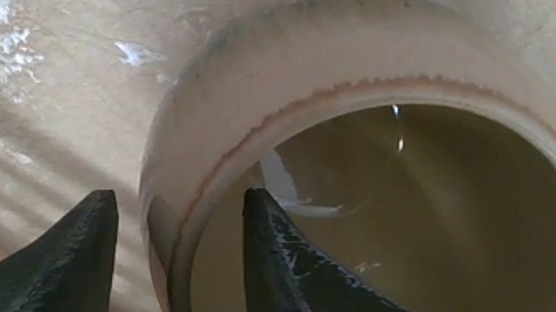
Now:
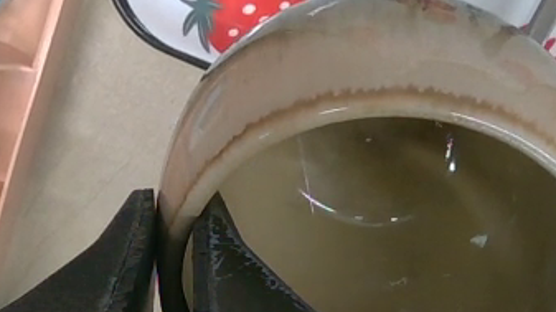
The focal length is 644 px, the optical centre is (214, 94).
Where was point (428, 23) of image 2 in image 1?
moved
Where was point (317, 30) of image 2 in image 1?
moved
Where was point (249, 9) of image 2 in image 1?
out of view
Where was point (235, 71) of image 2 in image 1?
moved
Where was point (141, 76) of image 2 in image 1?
out of view
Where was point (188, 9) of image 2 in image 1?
out of view
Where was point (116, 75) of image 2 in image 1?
out of view
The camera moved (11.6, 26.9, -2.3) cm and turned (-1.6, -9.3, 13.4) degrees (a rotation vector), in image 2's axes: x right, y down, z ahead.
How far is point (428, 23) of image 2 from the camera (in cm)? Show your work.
In image 1: it moved, so can't triangulate
Depth ≈ 11.5 cm
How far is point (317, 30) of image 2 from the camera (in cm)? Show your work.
In image 1: it moved, so can't triangulate
Depth ≈ 12.0 cm
